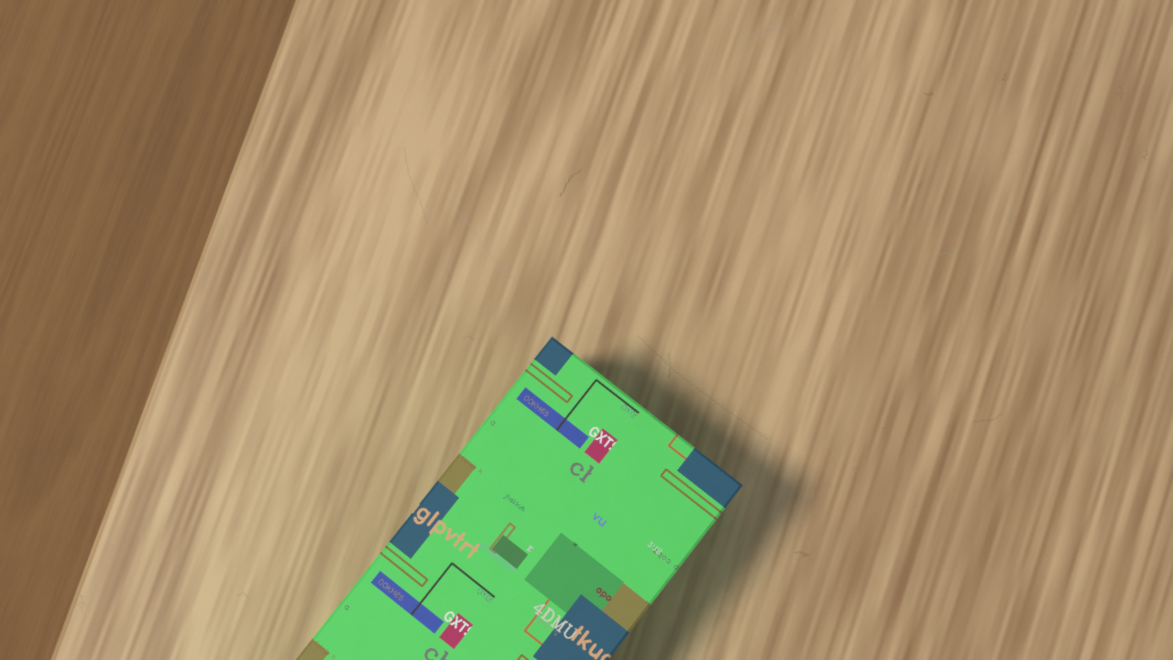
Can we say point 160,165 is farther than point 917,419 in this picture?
Yes

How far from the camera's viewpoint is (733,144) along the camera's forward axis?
64.4 centimetres

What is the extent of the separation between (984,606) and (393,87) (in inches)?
10.48

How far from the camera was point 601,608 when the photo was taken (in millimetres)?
555

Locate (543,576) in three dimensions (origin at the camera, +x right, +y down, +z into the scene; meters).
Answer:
(-0.013, 0.073, 0.557)

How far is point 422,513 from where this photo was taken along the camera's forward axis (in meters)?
0.559

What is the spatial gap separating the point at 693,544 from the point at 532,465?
53 millimetres

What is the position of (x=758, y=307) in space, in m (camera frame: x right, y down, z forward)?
(0.058, -0.008, 0.637)

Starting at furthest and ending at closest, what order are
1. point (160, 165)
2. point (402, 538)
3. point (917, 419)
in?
point (160, 165) > point (917, 419) > point (402, 538)

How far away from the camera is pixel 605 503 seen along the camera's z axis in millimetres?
560

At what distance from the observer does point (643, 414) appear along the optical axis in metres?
0.563

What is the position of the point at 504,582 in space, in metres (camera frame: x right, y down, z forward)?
(-0.024, 0.075, 0.556)

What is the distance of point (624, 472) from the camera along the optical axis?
1.840 ft

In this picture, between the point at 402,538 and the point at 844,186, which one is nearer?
the point at 402,538

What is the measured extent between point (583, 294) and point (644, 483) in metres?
0.098

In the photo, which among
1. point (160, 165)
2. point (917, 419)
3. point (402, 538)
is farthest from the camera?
point (160, 165)

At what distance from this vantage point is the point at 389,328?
63.6cm

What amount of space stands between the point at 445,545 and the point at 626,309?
0.393 ft

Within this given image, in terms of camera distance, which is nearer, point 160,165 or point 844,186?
point 844,186

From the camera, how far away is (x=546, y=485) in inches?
22.06

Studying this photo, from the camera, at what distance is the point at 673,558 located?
0.557 meters

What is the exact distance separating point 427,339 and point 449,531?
0.317ft

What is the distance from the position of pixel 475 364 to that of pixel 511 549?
3.73 inches
